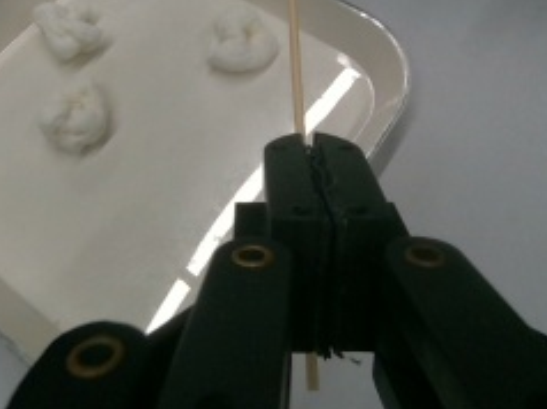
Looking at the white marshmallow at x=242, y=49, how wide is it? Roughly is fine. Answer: About 24 mm
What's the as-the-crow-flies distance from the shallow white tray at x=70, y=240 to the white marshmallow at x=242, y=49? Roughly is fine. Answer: About 88 mm
